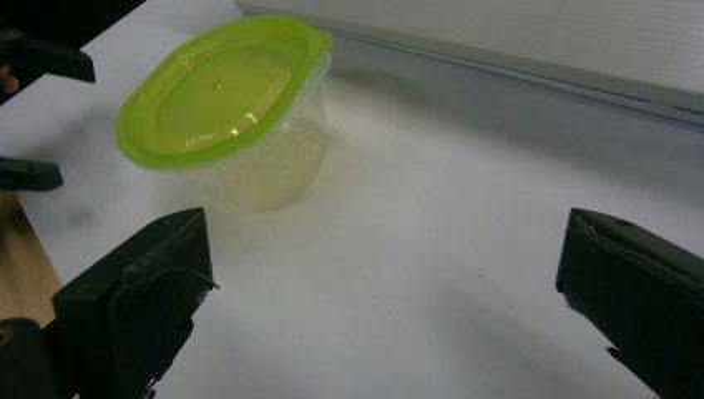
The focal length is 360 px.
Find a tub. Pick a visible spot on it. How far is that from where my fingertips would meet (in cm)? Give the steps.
Where the fingertips would meet: pixel (379, 220), depth ≈ 11.2 cm
Tub: pixel (229, 117), depth ≈ 16.1 cm
Ahead = object depth − fingertip depth = 16.1 − 11.2 = 4.9 cm
Right of the fingertips ≈ -6.3 cm
Down from the fingertips ≈ -4.3 cm
Distance = √(ahead² + right² + down²) = √(4.9² + (-6.3)² + (-4.3)²) = 9.1 cm
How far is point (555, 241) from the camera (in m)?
0.15
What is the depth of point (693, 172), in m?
0.14
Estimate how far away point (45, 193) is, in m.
0.27
